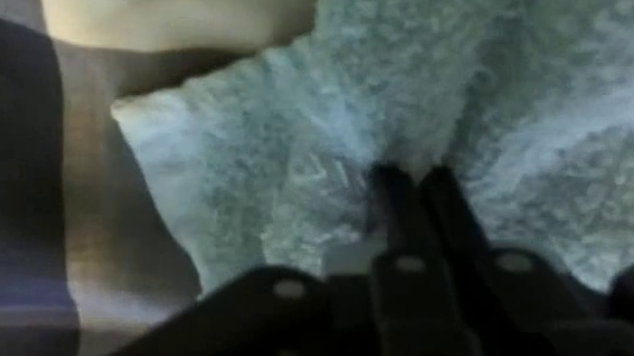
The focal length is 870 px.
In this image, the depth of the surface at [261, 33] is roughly 17 cm.
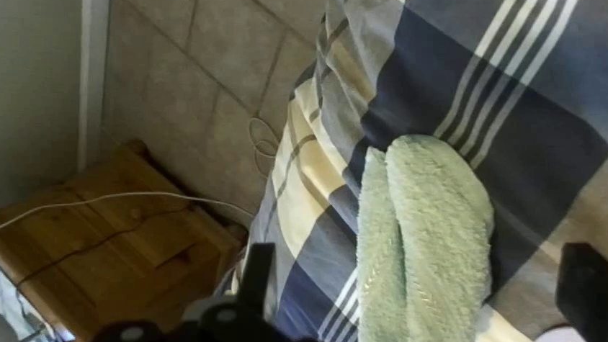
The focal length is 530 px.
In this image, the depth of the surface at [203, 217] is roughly 182 cm.
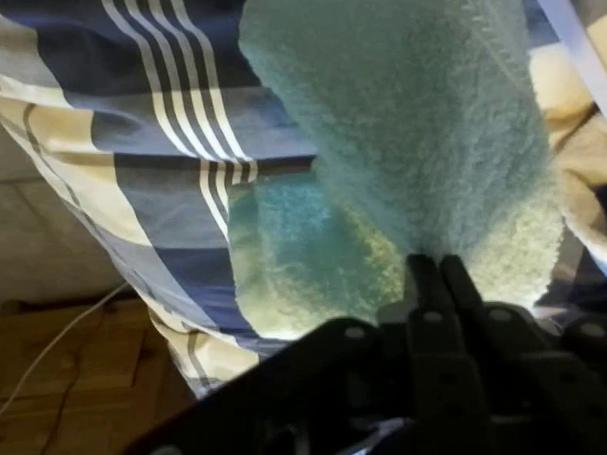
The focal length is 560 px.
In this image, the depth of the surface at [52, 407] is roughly 154 cm.
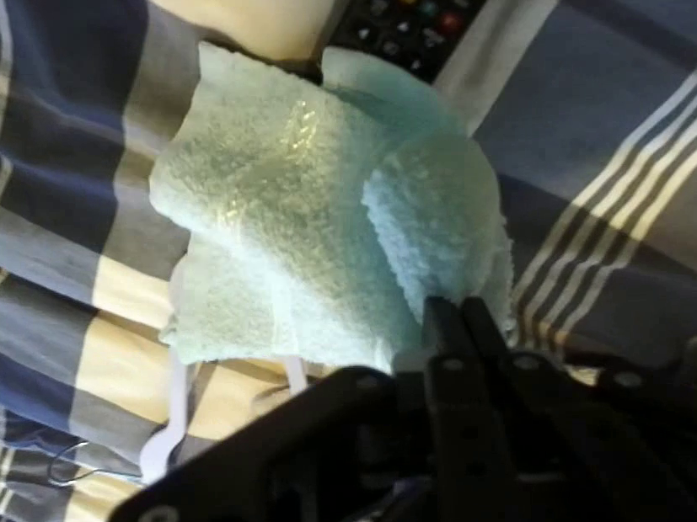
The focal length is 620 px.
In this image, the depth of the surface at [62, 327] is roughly 40 cm.
